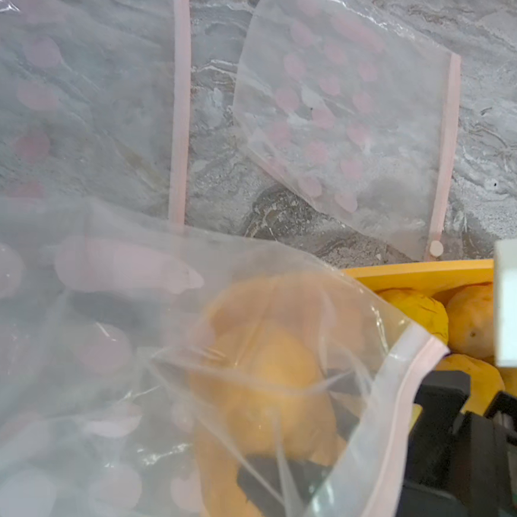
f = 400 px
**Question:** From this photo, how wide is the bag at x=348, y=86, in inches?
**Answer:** Width-wise, the bag at x=348, y=86 comes in at 9.5 inches.

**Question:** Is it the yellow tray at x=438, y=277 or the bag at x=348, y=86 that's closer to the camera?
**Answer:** When the yellow tray at x=438, y=277 and the bag at x=348, y=86 are compared by distance to the camera, the closer is the yellow tray.

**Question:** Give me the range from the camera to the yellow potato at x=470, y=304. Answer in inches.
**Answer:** The camera sees the yellow potato at x=470, y=304 at a depth of 14.4 inches.

